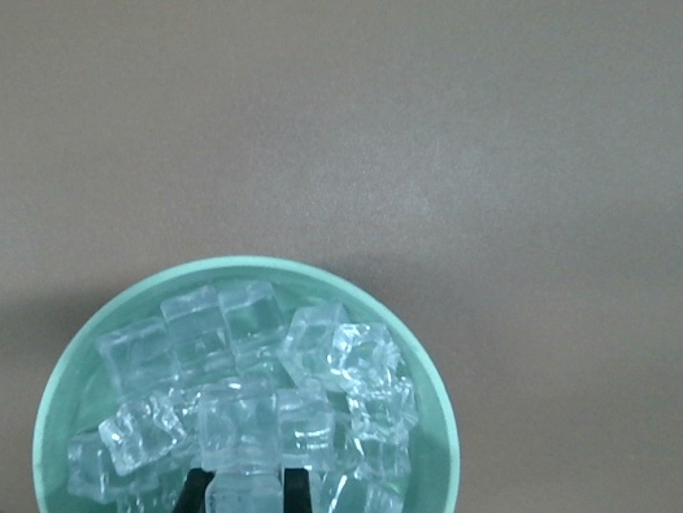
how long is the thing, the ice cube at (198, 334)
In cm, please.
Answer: 3.0 cm
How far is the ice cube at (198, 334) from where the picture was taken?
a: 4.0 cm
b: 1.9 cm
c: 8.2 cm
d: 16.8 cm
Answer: d
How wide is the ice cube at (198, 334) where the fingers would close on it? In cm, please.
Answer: 1.9 cm
